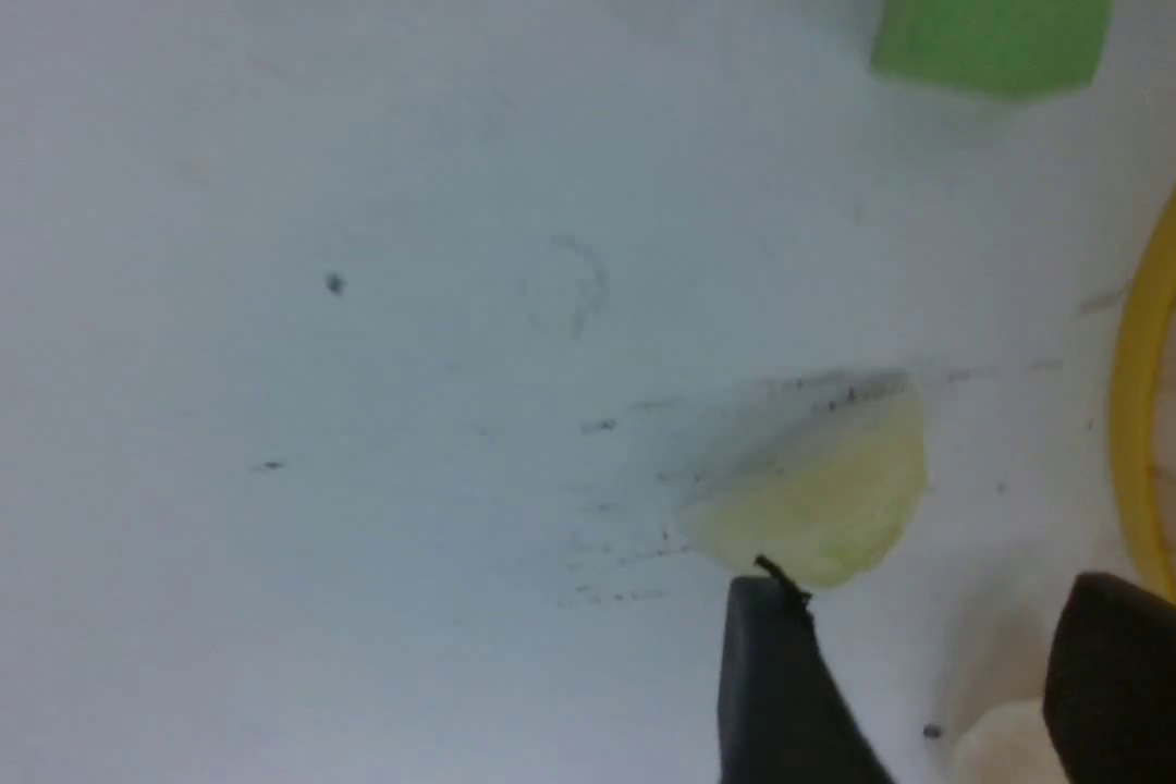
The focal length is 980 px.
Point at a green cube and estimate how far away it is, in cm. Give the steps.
Position in the image: (1002, 47)
Edges: (876, 49), (1102, 49)
Size in pixels = 1102 − 876 = 226 px
True size ≈ 4.5 cm
Distance from the camera = focal length × true size ÷ size in pixels = 980 × 4.5 ÷ 226 = 19.5 cm
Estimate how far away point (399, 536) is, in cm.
24.5
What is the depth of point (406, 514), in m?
0.24
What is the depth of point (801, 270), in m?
0.23
